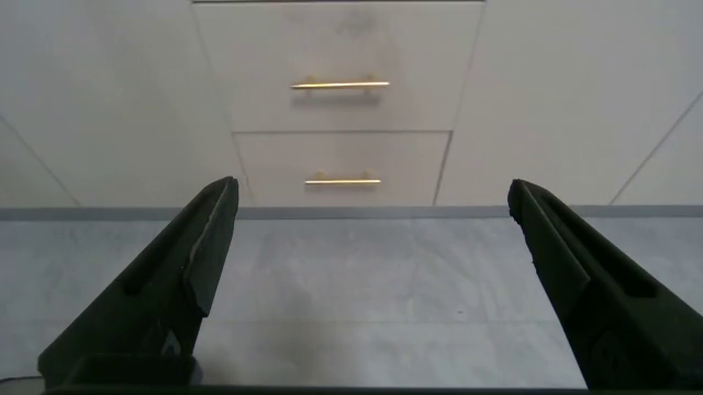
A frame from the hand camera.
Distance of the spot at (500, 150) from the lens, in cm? Roughly 67.9 cm
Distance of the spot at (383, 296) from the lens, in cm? Roughly 76.6 cm
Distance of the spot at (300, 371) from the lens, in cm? Roughly 66.4 cm
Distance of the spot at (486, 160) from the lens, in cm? Roughly 69.7 cm
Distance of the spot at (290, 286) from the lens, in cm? Roughly 77.6 cm
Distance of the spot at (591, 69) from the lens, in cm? Roughly 56.1 cm
